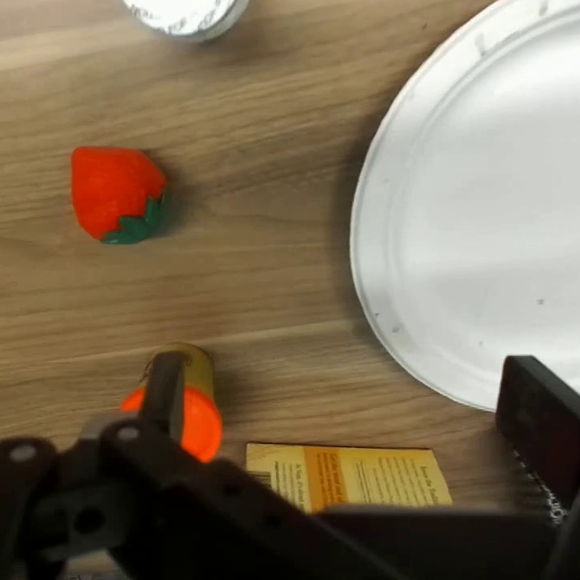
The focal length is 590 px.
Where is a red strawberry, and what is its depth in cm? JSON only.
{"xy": [120, 182], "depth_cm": 24.8}
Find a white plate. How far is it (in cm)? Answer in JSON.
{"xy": [549, 212], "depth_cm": 28.6}
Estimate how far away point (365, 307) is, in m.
0.291
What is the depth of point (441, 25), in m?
0.254
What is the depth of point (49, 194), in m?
0.292
